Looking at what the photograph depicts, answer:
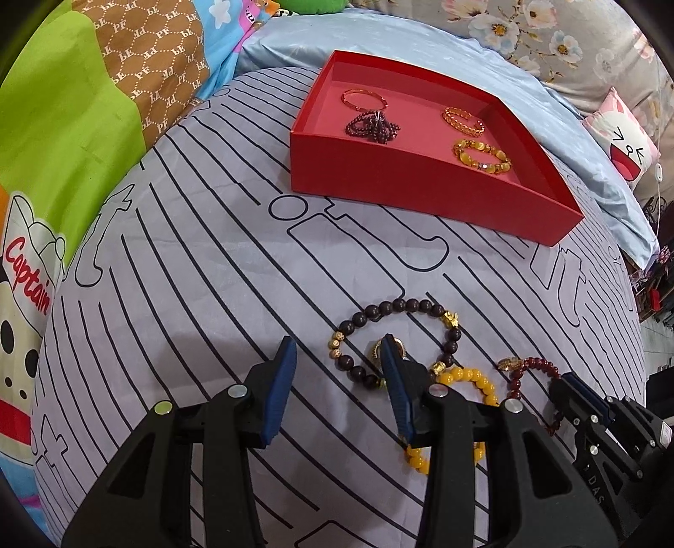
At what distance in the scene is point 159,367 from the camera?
4.26 inches

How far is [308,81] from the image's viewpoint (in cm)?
27.3

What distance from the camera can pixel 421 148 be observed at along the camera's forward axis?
8.57 inches

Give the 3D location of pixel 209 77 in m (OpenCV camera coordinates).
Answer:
(-0.171, -0.264, 0.242)

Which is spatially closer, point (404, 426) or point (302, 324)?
point (404, 426)

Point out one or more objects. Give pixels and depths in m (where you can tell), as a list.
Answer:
- brown bracelet [396,306]
- red tray [421,186]: 0.152 m

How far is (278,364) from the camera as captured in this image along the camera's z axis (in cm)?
9.4

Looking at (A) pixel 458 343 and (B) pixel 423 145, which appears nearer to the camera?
(A) pixel 458 343

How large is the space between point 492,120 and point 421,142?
0.169m

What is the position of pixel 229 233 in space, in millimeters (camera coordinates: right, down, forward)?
(-66, -25, 150)

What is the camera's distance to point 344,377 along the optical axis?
0.400 feet

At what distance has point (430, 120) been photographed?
25.4cm

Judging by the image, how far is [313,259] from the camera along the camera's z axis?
0.149 metres

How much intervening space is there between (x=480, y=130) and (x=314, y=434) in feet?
1.186

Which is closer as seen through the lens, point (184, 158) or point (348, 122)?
point (184, 158)

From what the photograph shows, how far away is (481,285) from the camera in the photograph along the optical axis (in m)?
0.155

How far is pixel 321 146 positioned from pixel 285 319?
0.097 meters

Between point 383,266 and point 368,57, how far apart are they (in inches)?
11.35
